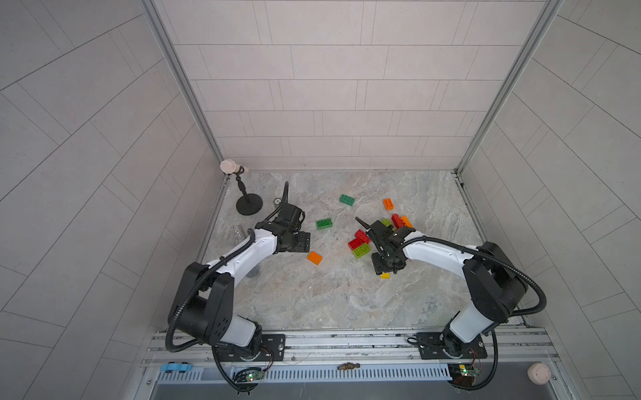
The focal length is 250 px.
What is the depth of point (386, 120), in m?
1.033
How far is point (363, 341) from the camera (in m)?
0.752
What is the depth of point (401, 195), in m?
1.116
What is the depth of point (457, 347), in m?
0.640
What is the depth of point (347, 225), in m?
1.018
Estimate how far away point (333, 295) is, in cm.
84.0
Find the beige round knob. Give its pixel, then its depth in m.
(538, 373), 0.673 m
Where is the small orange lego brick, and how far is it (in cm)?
(388, 205), 105.8 cm
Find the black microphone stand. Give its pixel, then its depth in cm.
(247, 204), 105.7 cm
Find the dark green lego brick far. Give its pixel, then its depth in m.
(345, 199), 1.082 m
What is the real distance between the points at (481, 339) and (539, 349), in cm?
16.7
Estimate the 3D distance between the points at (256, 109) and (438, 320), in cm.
100.7
